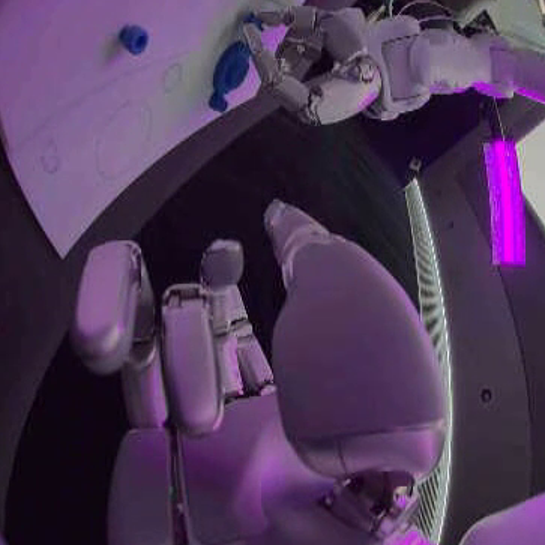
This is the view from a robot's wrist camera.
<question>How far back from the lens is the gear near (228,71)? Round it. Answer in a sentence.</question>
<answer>Measured from the camera, the gear near (228,71) is 0.20 meters away.</answer>
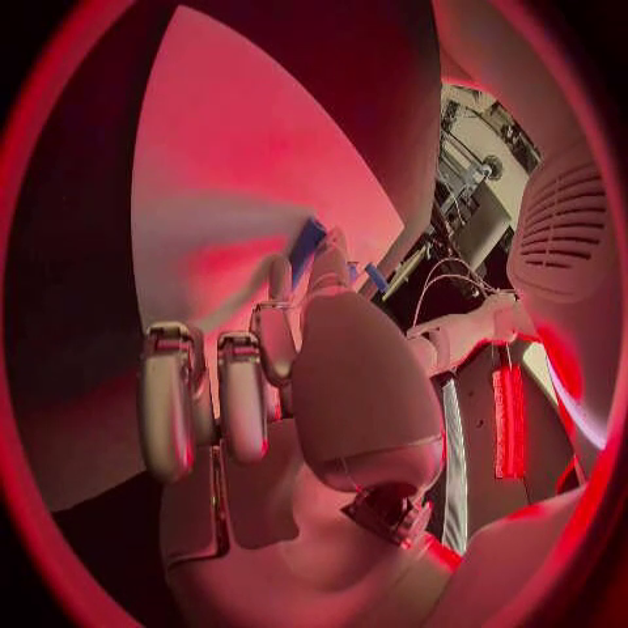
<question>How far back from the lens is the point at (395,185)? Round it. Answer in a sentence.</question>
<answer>Measured from the camera, the point at (395,185) is 0.16 meters away.</answer>
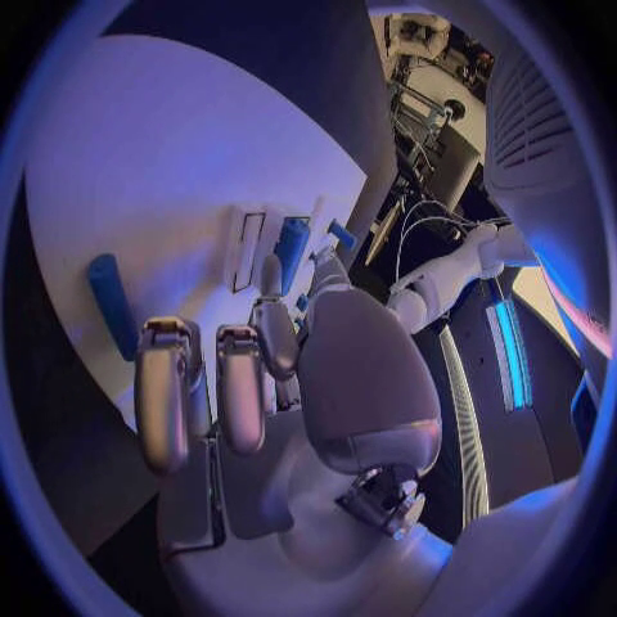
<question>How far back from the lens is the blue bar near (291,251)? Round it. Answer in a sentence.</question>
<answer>Measured from the camera, the blue bar near (291,251) is 0.14 meters away.</answer>
